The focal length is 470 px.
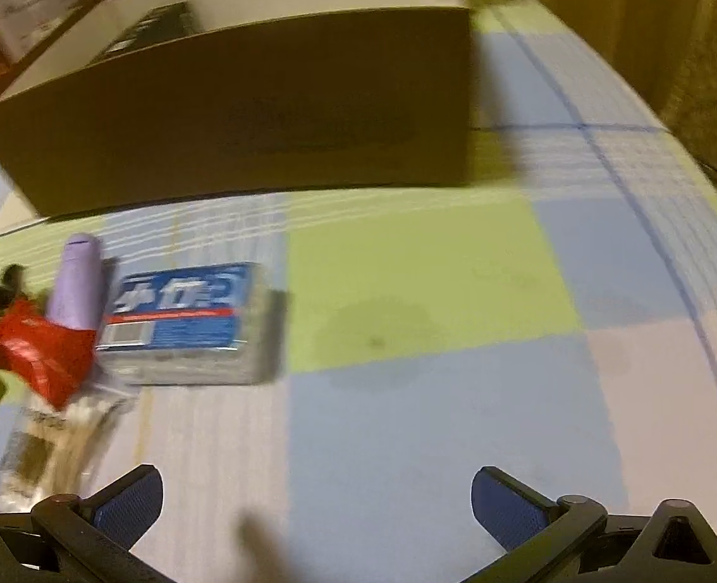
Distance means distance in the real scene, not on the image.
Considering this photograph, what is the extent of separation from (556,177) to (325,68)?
161mm

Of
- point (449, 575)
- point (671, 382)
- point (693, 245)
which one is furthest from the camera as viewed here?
point (693, 245)

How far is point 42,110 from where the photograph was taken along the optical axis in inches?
9.28

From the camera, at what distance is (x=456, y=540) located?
0.168 m

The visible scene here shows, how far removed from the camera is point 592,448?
183 millimetres

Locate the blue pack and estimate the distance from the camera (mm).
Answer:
[193, 324], 208 mm

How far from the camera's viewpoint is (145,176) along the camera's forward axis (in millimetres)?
290

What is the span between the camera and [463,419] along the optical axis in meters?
0.199

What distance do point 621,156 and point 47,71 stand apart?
0.465 m

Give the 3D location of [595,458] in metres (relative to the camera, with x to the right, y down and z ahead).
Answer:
(0.106, 0.069, 0.180)

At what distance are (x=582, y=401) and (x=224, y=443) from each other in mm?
167

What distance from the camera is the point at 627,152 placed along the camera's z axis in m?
0.298

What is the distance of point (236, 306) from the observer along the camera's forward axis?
21.1 centimetres

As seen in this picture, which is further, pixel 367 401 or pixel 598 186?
pixel 598 186

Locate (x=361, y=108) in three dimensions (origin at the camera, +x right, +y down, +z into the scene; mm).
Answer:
(3, -99, 243)

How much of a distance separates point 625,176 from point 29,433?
392mm

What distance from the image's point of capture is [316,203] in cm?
29.0

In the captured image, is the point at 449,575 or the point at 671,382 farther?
the point at 671,382
